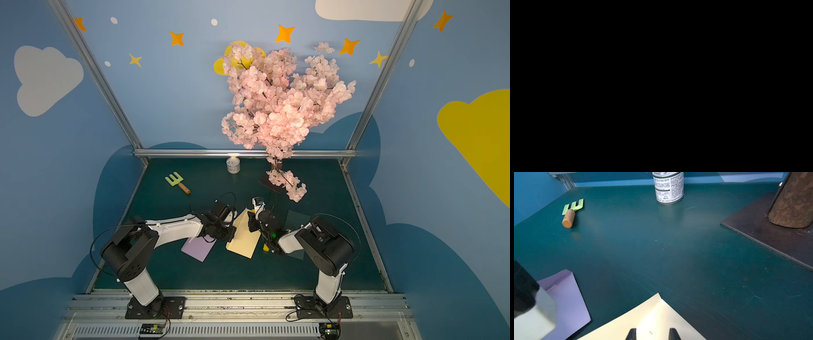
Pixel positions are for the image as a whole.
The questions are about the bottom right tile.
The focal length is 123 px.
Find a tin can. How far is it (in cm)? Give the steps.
Position in the image: (669, 183)
Edge pixels: (654, 183), (683, 183)
Apparent size = 683 − 654 = 29 px
Real size ≈ 7.7 cm
Depth = focal length × real size / apparent size = 123 × 7.7 / 29 = 32.7 cm
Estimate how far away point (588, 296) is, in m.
0.204
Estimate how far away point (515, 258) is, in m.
0.323
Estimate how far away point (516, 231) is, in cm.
42.5
